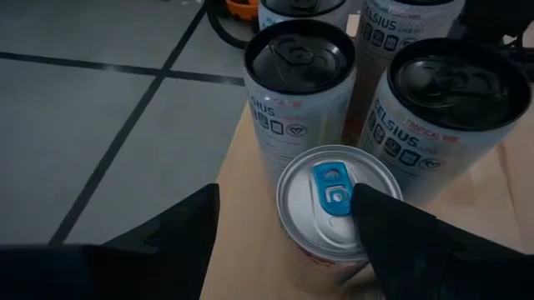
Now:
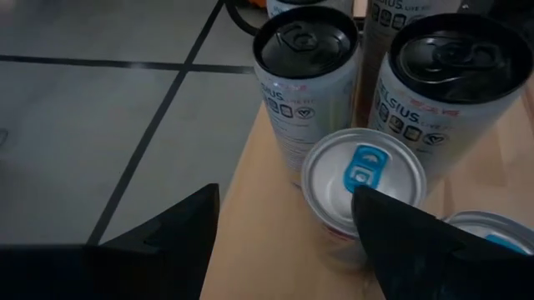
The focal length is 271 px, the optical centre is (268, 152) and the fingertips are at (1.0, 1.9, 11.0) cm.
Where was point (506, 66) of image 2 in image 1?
[504, 95]
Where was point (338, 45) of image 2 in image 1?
[335, 62]
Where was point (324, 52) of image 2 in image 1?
[320, 69]
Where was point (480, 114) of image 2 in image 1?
[479, 142]
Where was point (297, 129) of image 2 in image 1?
[287, 147]
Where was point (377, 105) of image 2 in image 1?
[371, 126]
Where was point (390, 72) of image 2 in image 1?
[389, 92]
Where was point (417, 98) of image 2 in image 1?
[417, 122]
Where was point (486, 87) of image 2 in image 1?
[484, 115]
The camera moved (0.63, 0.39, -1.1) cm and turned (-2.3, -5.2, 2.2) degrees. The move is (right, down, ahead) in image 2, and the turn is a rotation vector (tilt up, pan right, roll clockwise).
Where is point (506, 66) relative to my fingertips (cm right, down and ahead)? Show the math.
In image 1: (504, 95)
Lens distortion: small
Without the rotation = (504, 95) rotated by (2.3, 5.2, -2.2) degrees = (551, 67)
Parallax in x = 551 - 506 = 45 px
Pixels from centre = 551 - 268 = 283 px
Depth = (focal length * move right - pixels from centre * move ahead) / parallax = (271 * 0.63 - 283 * (-1.1)) / 45 = (170.73 - (-311.3)) / 45 = 482.03 / 45 = 10.7 cm
Right of the camera = (x - centre x) * depth / focal length = (506 - 268) * 10.7 / 271 = 9.4 cm
Down from the camera = (y - centre y) * depth / focal length = (66 - 152) * 10.7 / 271 = -3.4 cm
Offset = (right, down, depth) - fingertips = (9.4, -3.4, 10.7) - (1.0, 1.9, 11.0) = (8.4, -5.3, -0.3) cm
Between the fingers? no
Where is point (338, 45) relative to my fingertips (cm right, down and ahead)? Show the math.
In image 1: (335, 62)
Lens distortion: small
Without the rotation = (335, 62) rotated by (2.3, 5.2, -2.2) degrees = (359, 44)
Parallax in x = 359 - 338 = 21 px
Pixels from centre = 359 - 268 = 91 px
Depth = (focal length * move right - pixels from centre * move ahead) / parallax = (271 * 0.63 - 91 * (-1.1)) / 21 = (170.73 - (-100.1)) / 21 = 270.83 / 21 = 12.9 cm
Right of the camera = (x - centre x) * depth / focal length = (338 - 268) * 12.9 / 271 = 3.3 cm
Down from the camera = (y - centre y) * depth / focal length = (45 - 152) * 12.9 / 271 = -5.1 cm
Offset = (right, down, depth) - fingertips = (3.3, -5.1, 12.9) - (1.0, 1.9, 11.0) = (2.3, -7.0, 1.9) cm
Between the fingers? no
